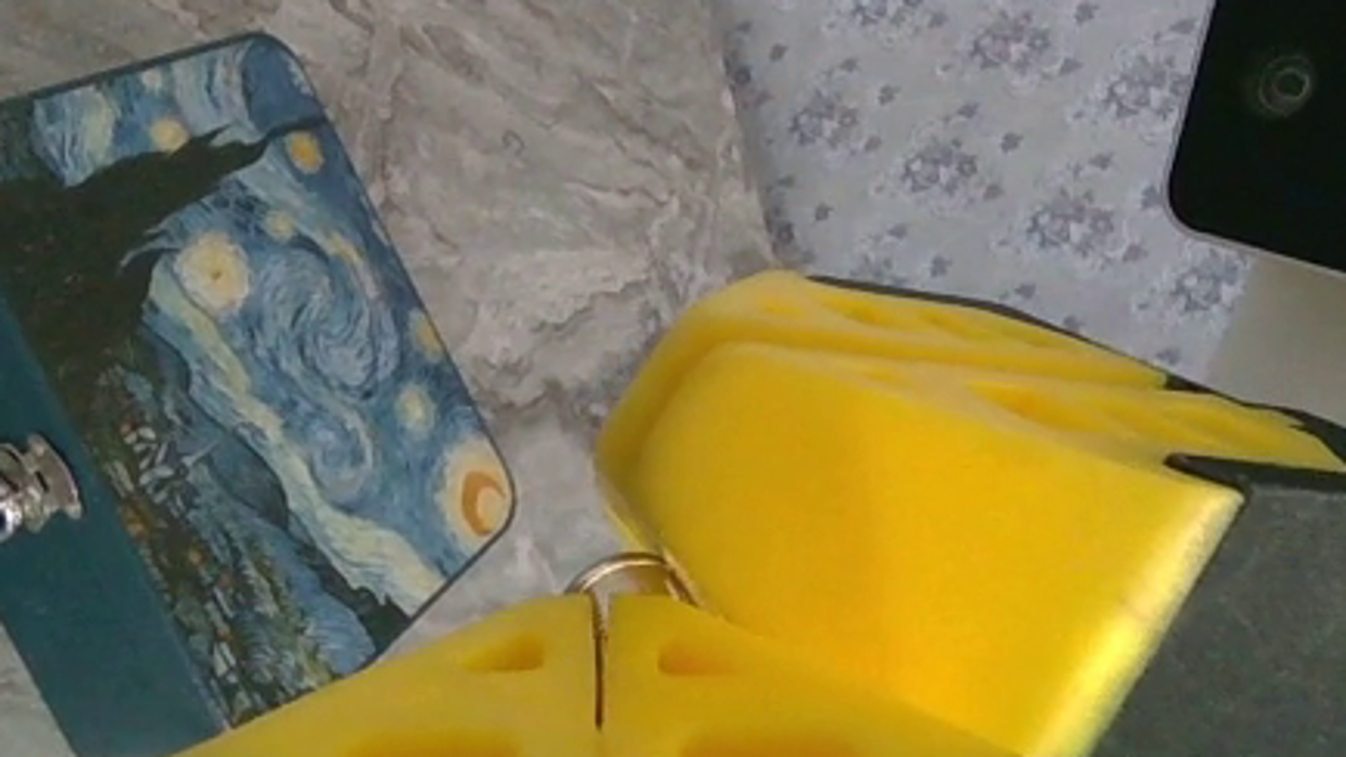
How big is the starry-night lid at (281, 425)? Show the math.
Physical size: about 17.1 cm
Endpoints: (90, 79), (396, 634)
Size in the image = sqrt((396 - 90)^2 + (634 - 79)^2) = 634 px
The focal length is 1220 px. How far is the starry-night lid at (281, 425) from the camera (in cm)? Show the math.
Distance from the camera = focal length * physical size / size in the image = 1220 * 17.1 / 634 = 32.9 cm
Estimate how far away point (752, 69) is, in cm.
85.0
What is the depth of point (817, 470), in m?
0.089
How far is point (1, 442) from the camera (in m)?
0.297
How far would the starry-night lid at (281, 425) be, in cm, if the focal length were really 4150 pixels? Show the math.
Distance from the camera = focal length * physical size / size in the image = 4150 * 17.1 / 634 = 111.9 cm
